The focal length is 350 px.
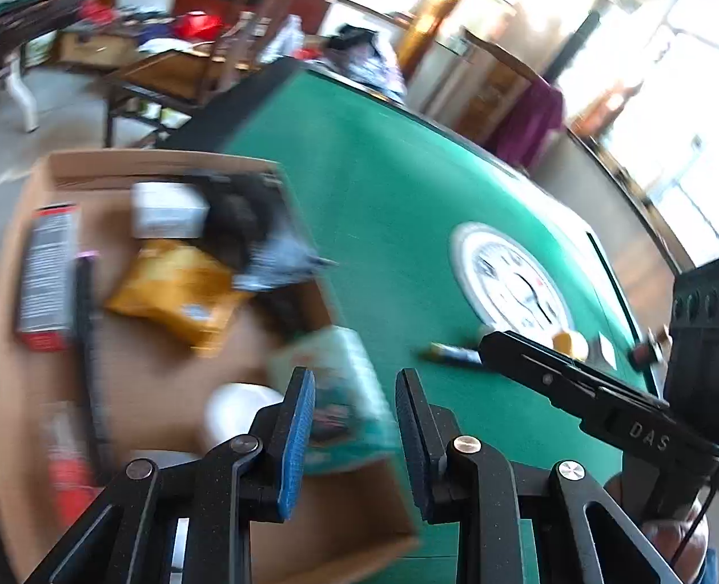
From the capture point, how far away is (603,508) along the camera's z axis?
0.053 metres

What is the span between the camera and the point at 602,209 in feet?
4.946

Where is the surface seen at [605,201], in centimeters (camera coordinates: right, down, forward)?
(130.8, -48.2, 149.6)

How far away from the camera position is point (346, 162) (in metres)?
0.431

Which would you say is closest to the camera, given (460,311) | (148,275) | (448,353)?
(148,275)

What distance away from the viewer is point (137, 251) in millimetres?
209

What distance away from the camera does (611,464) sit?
322mm

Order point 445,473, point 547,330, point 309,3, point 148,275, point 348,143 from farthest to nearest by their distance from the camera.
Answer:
point 309,3 > point 348,143 > point 547,330 > point 148,275 > point 445,473

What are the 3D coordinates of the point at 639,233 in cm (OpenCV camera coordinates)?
(132.5, -27.9, 126.0)

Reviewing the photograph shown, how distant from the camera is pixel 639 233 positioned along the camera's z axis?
126.0 centimetres

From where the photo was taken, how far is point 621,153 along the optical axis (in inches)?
62.58

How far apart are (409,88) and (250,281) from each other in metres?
2.252

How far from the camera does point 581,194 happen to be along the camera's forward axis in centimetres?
166.5

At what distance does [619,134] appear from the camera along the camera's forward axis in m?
1.601

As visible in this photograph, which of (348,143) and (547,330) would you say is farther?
(348,143)

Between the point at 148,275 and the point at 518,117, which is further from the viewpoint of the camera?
the point at 518,117

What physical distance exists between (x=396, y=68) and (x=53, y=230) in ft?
6.734

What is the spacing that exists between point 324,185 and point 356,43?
169.6cm

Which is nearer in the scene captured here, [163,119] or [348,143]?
[348,143]

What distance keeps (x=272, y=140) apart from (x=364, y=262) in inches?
7.99

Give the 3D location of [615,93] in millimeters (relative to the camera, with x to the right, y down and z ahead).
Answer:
(1602, -1245, 1500)

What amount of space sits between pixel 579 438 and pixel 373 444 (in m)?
0.303

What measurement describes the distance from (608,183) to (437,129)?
1462mm
